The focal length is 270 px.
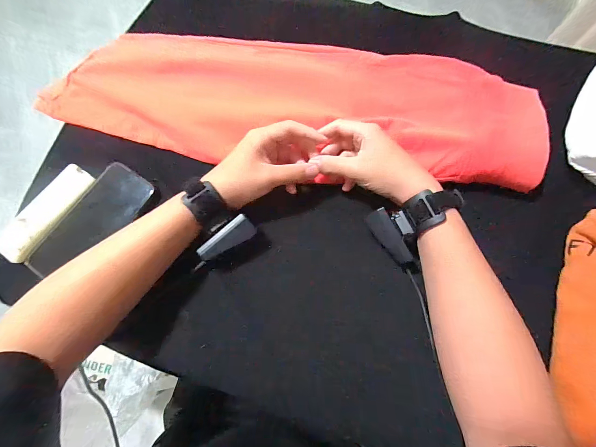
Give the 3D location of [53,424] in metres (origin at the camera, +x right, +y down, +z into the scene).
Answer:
(-0.209, 0.172, 0.233)

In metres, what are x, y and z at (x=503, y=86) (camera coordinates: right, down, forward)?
(0.265, -0.177, 0.352)

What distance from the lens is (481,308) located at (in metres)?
0.258

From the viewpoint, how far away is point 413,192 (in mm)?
280

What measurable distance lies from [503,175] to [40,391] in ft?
1.638

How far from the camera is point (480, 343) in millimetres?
255

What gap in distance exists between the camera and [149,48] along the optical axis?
41.8 cm

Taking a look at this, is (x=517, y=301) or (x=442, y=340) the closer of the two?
(x=442, y=340)

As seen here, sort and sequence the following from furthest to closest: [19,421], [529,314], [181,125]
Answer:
[181,125], [529,314], [19,421]

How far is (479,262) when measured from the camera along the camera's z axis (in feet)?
0.883

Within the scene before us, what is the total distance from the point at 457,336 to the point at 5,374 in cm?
38.7

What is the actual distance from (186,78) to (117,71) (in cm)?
10.0

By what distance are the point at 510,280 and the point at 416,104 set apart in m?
0.256

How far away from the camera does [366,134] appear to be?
0.307 meters

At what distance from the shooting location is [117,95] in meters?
0.401

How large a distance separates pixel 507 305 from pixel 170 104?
1.590 feet

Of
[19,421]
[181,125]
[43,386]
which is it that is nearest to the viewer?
[19,421]

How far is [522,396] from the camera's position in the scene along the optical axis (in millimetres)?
239

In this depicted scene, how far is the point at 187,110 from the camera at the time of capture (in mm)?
404

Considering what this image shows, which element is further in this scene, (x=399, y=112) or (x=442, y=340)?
(x=399, y=112)

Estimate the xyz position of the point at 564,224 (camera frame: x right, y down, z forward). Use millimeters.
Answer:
(308, 2, 315)

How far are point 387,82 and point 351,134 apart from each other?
0.404 ft

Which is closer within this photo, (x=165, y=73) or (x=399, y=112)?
(x=399, y=112)
